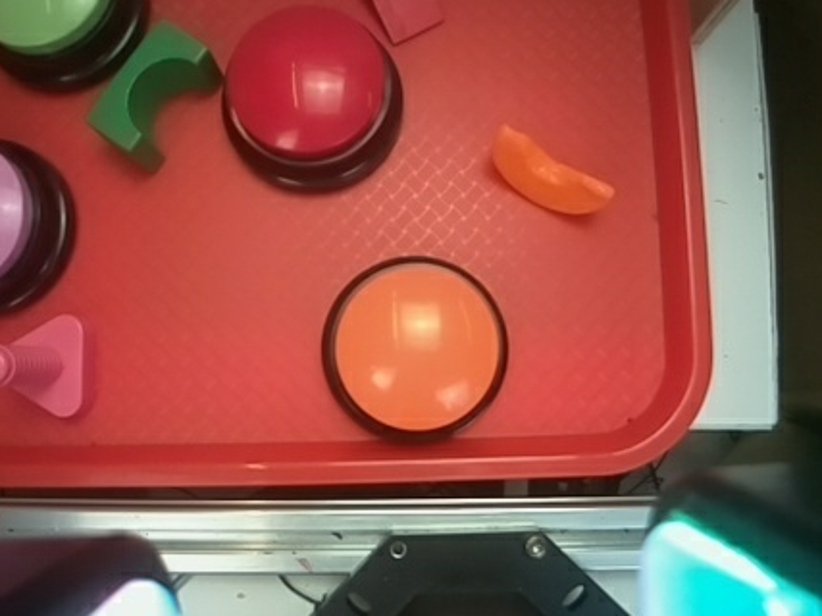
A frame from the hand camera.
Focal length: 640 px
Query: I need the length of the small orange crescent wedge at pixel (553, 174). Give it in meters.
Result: 0.060 meters
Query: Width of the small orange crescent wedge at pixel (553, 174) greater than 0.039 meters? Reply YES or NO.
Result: NO
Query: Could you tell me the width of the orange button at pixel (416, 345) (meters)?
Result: 0.082 meters
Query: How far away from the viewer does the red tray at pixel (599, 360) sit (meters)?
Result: 0.317 meters
